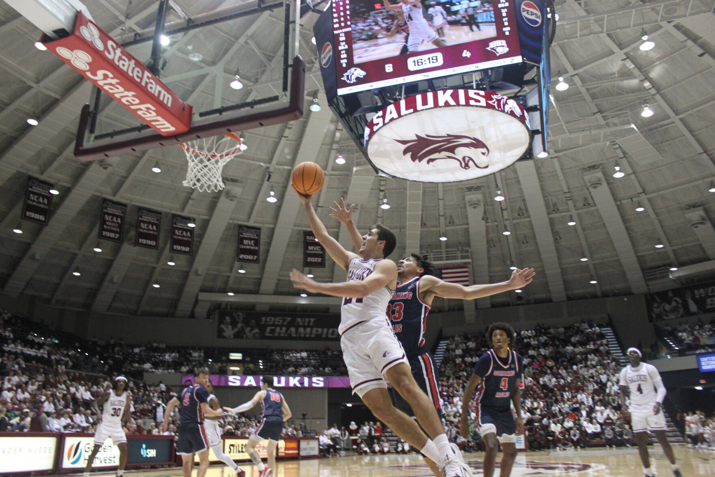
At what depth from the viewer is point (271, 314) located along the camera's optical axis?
37.2 m

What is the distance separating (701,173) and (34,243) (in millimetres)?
30951

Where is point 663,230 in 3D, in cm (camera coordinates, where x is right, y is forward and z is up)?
(1585, 2919, 42)

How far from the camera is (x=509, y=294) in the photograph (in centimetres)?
3688

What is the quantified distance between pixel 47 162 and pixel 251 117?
19.0 meters

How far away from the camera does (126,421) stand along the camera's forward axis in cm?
970

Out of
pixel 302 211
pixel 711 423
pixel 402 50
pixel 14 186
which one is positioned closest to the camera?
pixel 402 50

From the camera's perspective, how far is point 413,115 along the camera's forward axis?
37.7 ft

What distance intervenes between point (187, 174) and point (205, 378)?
7.63 m

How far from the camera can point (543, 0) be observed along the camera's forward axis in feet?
38.4

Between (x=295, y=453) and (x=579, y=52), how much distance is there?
1851 centimetres

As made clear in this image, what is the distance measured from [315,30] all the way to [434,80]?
9.77 feet

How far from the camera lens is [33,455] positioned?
11.8 metres

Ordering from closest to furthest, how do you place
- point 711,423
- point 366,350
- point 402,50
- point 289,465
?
point 366,350 < point 402,50 < point 289,465 < point 711,423

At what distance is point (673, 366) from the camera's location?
88.0 feet

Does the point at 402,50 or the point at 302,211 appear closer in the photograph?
the point at 402,50

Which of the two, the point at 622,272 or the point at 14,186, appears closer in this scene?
the point at 14,186

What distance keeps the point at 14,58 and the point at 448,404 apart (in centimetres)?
2281

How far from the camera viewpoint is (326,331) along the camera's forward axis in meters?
38.0

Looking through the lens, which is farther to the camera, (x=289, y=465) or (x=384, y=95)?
(x=289, y=465)

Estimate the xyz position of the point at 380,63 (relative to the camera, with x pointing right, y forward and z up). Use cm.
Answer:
(48, 1162, 361)

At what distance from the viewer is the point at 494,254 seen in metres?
33.5

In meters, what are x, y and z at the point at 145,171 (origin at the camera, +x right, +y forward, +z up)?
(-9.60, 25.53, 3.03)
